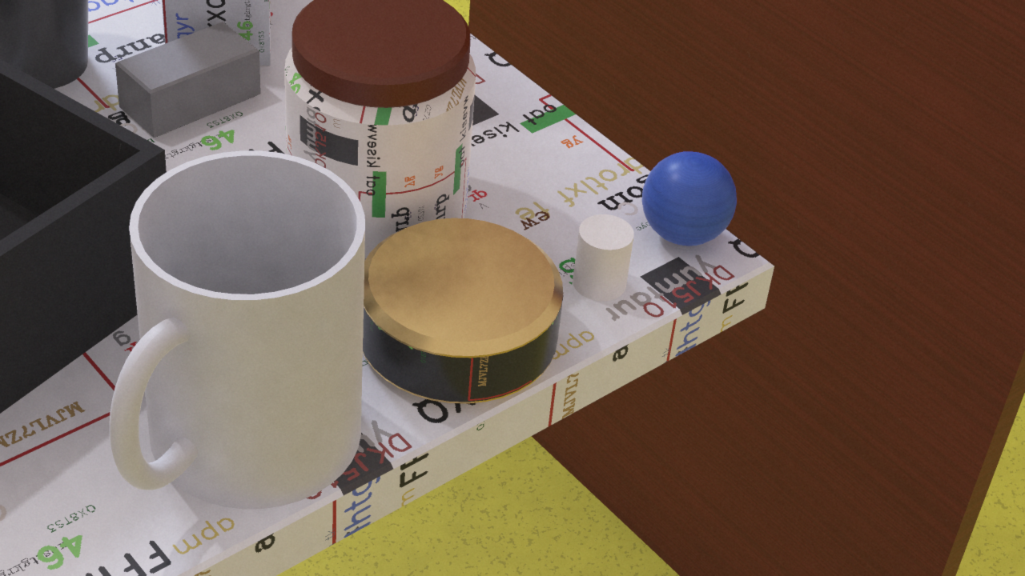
Determine the distance from the ball at (689, 198) to the jar at (384, 106). 14.5 centimetres.
What's the length of the vector from the cylinder at (603, 257) to the mug at (244, 359)? 19.6 centimetres.
Which is bigger in real life, the cylinder at (603, 257) or the mug at (244, 359)? The mug.
Measure the width of the mug at (244, 359) from the image. 8.1 centimetres.
